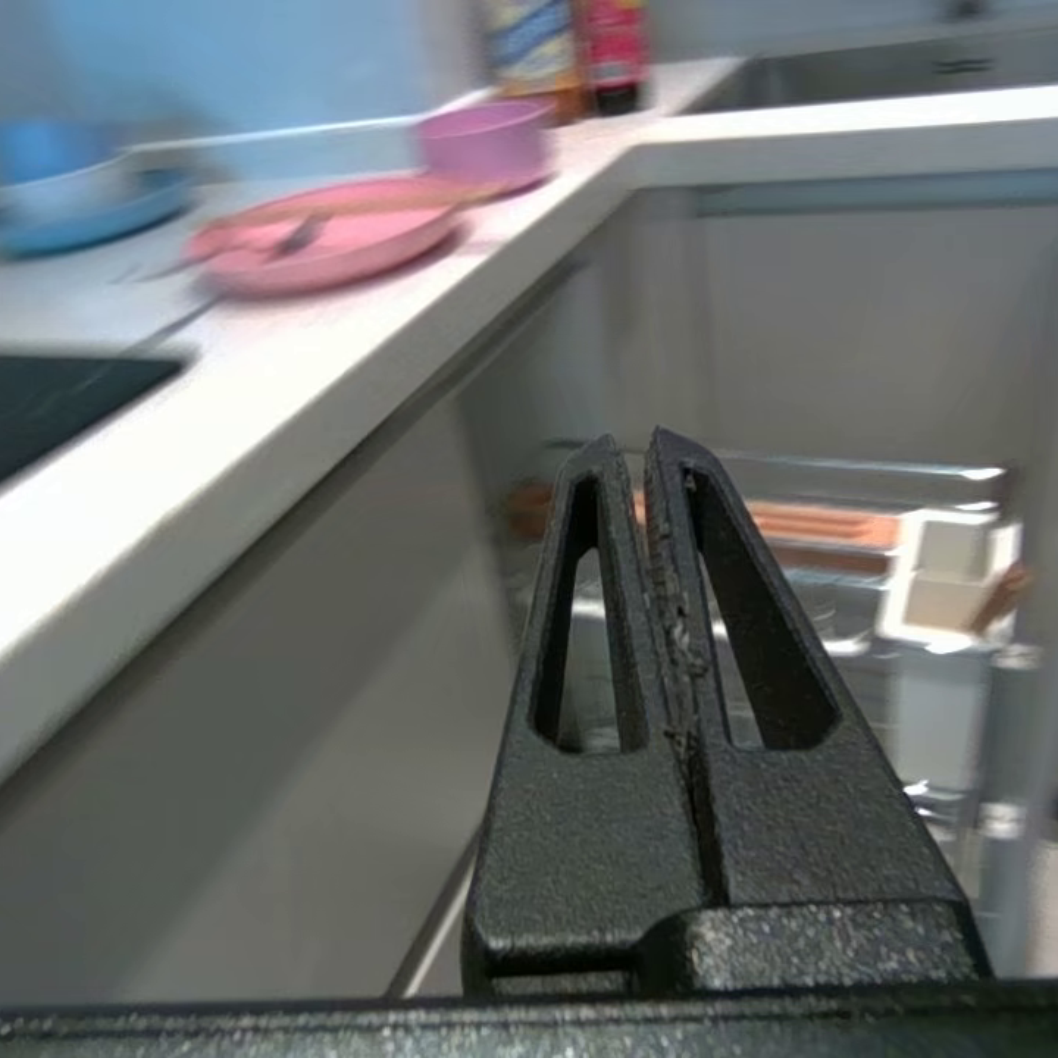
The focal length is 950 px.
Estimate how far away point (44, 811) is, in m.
0.38
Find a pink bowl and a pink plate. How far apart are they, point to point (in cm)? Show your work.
Pink bowl: pixel (479, 141), depth ≈ 70.9 cm
Pink plate: pixel (415, 232), depth ≈ 61.2 cm
Difference in the image plane ≈ 10.7 cm
Depth difference = 70.9 - 61.2 = 9.7 cm
Straight-line distance = sqrt(difference in the image plane^2 + depth difference^2) = sqrt(10.7^2 + 9.7^2) = 14.4 cm
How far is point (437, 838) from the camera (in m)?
0.68
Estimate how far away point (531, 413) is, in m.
0.96
